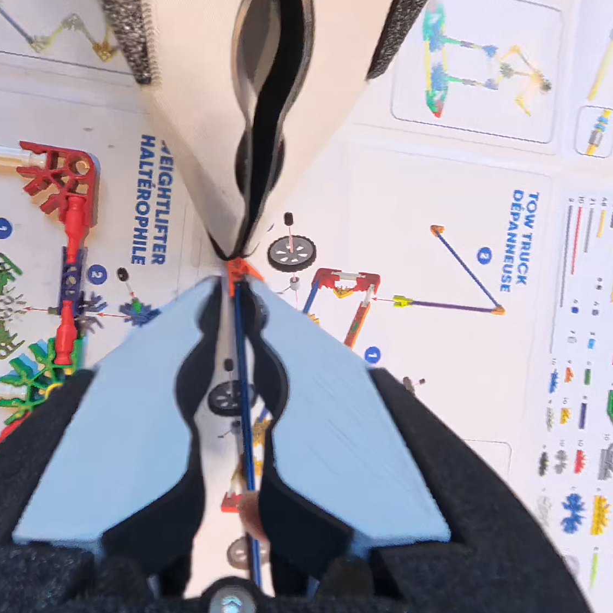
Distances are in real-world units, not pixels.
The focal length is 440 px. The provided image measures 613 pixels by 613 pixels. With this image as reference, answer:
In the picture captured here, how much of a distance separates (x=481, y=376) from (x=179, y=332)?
0.434ft

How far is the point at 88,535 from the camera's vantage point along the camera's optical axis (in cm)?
5.8

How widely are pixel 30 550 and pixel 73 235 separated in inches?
4.15

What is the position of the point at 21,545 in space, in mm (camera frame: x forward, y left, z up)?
(55, 40, -34)

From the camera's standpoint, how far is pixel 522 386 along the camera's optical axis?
194mm

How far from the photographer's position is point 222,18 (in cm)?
9.4

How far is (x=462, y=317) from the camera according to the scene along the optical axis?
0.185 meters

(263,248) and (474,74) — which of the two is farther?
(474,74)

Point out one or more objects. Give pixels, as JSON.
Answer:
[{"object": "thin blue rod", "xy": [245, 398]}]

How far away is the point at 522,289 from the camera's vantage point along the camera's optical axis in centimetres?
19.3

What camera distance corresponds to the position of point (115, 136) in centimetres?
14.4

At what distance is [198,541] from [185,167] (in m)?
0.129

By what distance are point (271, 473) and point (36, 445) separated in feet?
0.135

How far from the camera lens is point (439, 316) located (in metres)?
0.182

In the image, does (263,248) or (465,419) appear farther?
(465,419)

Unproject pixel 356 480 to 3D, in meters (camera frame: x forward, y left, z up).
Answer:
(0.072, -0.007, -0.028)

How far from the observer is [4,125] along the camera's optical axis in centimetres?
13.3
